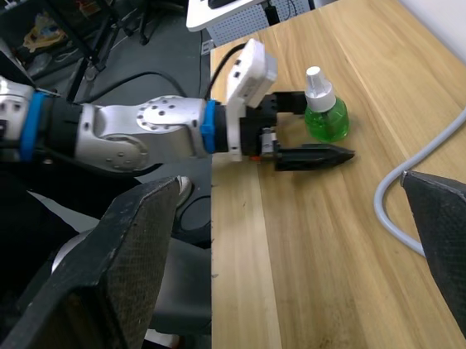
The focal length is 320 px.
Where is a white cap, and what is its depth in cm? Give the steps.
Pixel: (320, 97)
Edge pixels: (311, 67), (324, 111)
Span in pixels = sqrt((324 - 311)^2 + (111 - 67)^2) = 46 px
Physical span: about 4.4 cm
Distance = focal length * physical span / span in pixels = 320 * 4.4 / 46 = 30.6 cm
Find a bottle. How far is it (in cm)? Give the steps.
Pixel: (326, 112)
Edge pixels: (307, 104), (344, 104)
Span in pixels = 344 - 307 = 37 px
Physical span: about 3.9 cm
Distance = focal length * physical span / span in pixels = 320 * 3.9 / 37 = 33.7 cm
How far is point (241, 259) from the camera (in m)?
0.280
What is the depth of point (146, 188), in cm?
8.4
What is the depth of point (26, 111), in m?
0.263
